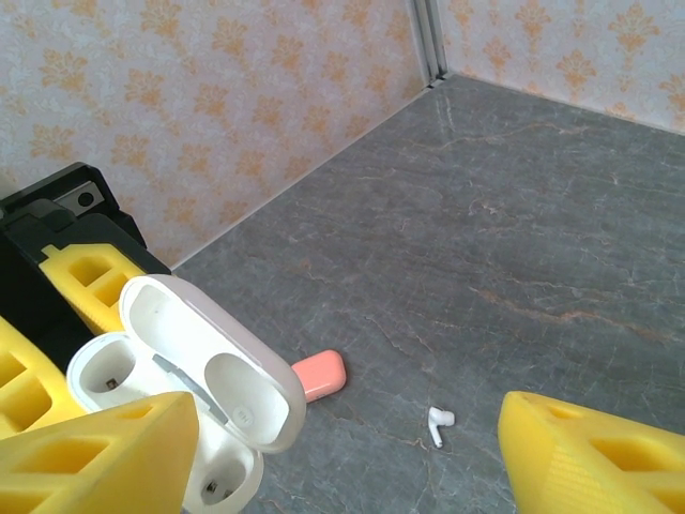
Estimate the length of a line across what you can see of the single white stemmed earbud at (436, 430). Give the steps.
Actual size ~ 2.9 cm
Endpoints: (433, 443), (443, 410)
Apparent size = sqrt((443 - 433)**2 + (443 - 410)**2) = 34 px
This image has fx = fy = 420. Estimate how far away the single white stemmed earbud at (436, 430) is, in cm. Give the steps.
Depth = focal length * actual size / apparent size = 420 * 2.9 / 34 = 35.8 cm
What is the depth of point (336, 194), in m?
0.639
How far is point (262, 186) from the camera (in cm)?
76.2
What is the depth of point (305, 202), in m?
0.651
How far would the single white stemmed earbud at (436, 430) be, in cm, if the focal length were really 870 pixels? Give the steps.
Depth = focal length * actual size / apparent size = 870 * 2.9 / 34 = 74.2 cm
